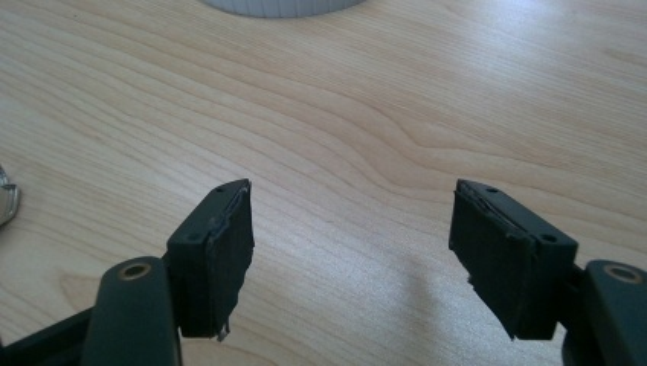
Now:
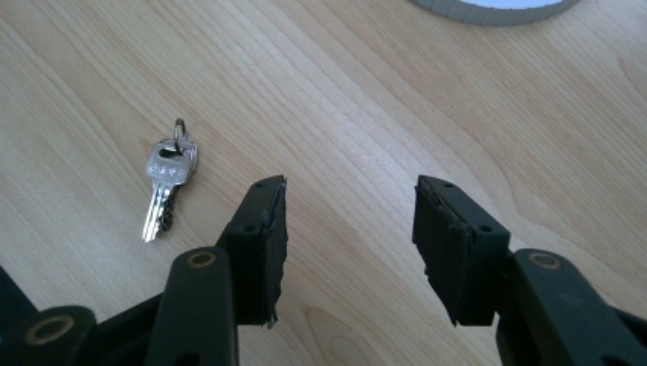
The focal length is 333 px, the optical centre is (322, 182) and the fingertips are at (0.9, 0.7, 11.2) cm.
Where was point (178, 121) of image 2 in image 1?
out of view
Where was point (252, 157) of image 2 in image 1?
[94, 182]
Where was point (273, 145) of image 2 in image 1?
[119, 162]
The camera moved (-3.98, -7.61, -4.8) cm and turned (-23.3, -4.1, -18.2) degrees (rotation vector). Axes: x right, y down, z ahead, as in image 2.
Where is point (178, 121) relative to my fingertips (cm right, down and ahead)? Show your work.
Same point in image 1: out of view, so can't triangulate
Depth ≈ 18.7 cm
Right of the camera = (x - centre x) * depth / focal length = (178 - 322) * 18.7 / 333 = -8.1 cm
Down from the camera = (y - centre y) * depth / focal length = (121 - 182) * 18.7 / 333 = -3.4 cm
Offset = (right, down, depth) - fingertips = (-8.1, -3.4, 18.7) - (0.9, 0.7, 11.2) = (-9.0, -4.1, 7.5) cm
If I closed now, would that point be between the fingertips? no
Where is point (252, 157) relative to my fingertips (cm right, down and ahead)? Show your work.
Same point in image 1: (94, 182)
Lens distortion: small
Corrected for the turn = (94, 182) rotated by (23.3, 4.1, 18.2) degrees = (135, -33)
Disparity in y = -33 - 157 = -190 px
Pixels from centre = -33 - 182 = -215 px
Depth = (focal length * move down - pixels from centre * move ahead) / disparity = (333 * (-7.61) - (-215) * (-4.8)) / (-190) = (-2534.13 - 1032) / (-190) = -3566.13 / (-190) = 18.8 cm
Right of the camera = (x - centre x) * depth / focal length = (252 - 322) * 18.8 / 333 = -4.0 cm
Down from the camera = (y - centre y) * depth / focal length = (157 - 182) * 18.8 / 333 = -1.4 cm
Offset = (right, down, depth) - fingertips = (-4.0, -1.4, 18.8) - (0.9, 0.7, 11.2) = (-4.9, -2.1, 7.6) cm
If I closed now, would that point be between the fingertips? no
